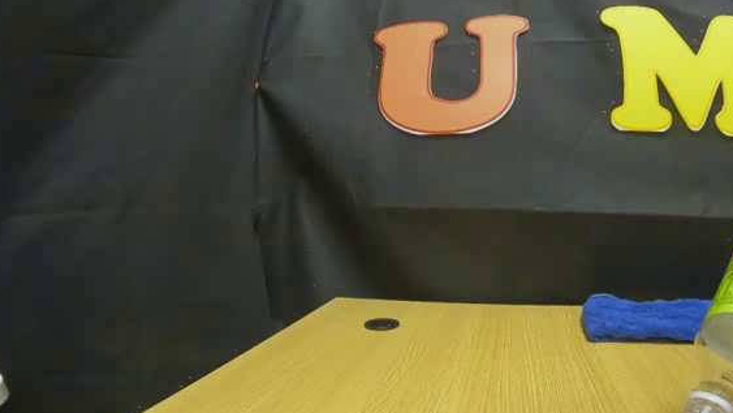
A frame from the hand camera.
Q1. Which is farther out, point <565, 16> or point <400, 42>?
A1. The more distant is point <400, 42>.

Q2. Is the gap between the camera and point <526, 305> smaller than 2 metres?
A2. Yes

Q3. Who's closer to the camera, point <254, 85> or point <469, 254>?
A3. Point <469, 254> is nearer.

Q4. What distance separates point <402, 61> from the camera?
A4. Looks like 0.805 metres.

